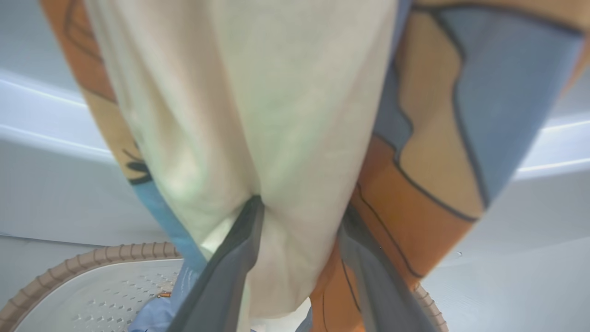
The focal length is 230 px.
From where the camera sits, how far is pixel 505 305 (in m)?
0.327

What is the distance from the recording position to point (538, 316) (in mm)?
335

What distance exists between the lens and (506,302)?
1.085ft

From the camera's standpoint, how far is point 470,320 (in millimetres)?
297

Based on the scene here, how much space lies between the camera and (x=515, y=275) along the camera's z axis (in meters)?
0.365

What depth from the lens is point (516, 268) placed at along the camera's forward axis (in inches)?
14.73

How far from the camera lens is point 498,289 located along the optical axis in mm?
339

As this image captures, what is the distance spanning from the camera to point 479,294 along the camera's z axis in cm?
32.3

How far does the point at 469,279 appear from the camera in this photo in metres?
0.332
